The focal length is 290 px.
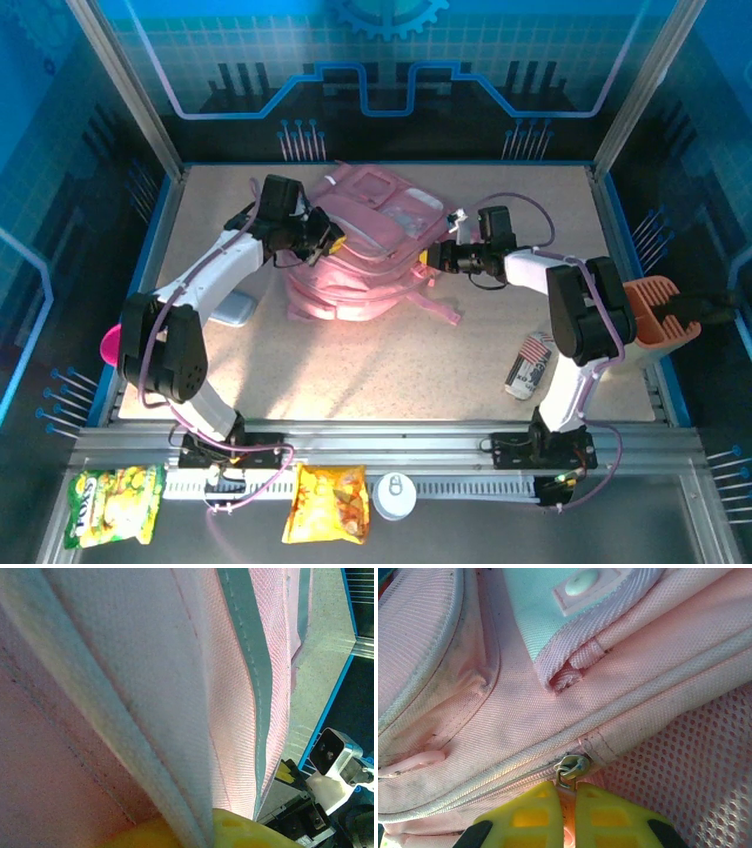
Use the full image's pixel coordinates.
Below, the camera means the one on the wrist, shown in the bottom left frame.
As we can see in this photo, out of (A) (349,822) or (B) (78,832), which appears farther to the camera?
(A) (349,822)

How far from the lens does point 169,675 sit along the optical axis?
0.06 meters

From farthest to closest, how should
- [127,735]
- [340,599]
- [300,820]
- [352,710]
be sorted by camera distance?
1. [352,710]
2. [340,599]
3. [300,820]
4. [127,735]

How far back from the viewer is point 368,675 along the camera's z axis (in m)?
0.72

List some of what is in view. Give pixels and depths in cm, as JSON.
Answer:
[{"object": "pink bag", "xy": [74, 691], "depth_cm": 5.0}]

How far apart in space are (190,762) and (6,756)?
0.04m

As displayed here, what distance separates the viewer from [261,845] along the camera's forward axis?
6.6 cm

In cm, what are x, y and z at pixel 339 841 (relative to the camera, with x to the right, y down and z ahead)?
(16.7, 14.6, 29.7)

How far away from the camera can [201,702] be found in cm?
7.0

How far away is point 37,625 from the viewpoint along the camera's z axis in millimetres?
46

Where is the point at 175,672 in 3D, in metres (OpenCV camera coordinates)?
(-0.003, -0.008, 0.063)

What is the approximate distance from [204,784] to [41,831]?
0.04 metres

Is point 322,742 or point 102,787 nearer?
point 102,787

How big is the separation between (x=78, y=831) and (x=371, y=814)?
316 mm

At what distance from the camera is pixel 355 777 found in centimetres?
26.2

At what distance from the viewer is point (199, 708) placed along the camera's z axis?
0.07 meters

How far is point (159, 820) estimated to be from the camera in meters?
0.07
